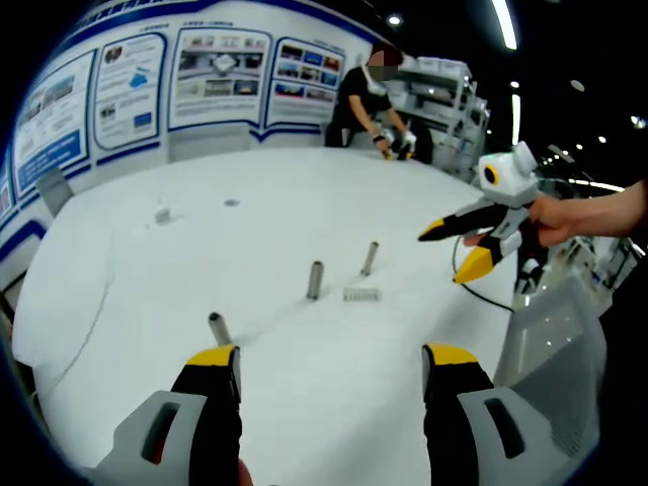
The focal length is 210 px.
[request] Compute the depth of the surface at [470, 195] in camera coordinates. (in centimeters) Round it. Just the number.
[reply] 104
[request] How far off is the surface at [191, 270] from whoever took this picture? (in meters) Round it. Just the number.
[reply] 0.28
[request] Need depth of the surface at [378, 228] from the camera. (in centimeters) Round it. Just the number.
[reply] 48
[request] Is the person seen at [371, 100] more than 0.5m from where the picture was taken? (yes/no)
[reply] Yes
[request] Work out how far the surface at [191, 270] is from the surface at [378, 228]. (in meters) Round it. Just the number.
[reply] 0.38
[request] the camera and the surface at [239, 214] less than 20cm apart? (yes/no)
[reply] No
